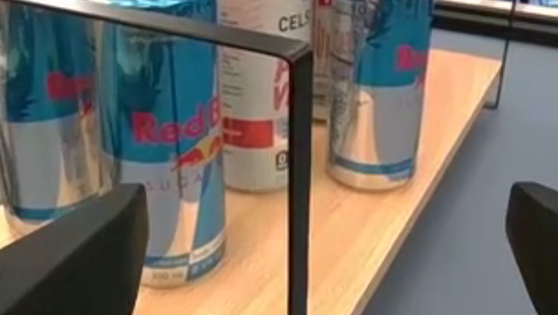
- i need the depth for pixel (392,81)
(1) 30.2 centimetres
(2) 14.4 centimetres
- (1)
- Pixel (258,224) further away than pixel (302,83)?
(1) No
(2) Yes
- (2)
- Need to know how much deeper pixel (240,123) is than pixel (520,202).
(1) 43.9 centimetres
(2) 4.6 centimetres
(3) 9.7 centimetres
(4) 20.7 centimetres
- (4)
